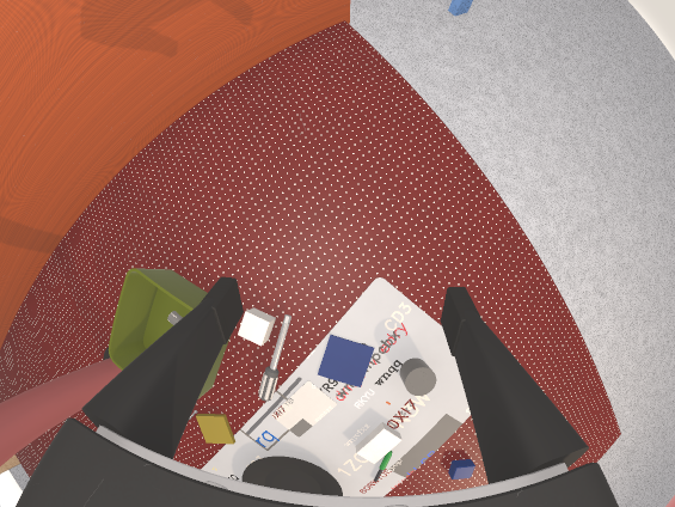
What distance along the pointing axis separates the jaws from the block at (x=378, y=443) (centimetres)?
8.9 centimetres
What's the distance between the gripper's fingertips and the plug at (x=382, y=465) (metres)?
0.383 metres
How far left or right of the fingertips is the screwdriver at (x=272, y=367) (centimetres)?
Left by 11.4 centimetres
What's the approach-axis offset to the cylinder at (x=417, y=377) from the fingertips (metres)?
0.129 metres
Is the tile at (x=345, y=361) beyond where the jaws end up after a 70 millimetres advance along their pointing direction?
Yep
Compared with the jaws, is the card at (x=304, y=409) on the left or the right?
Left
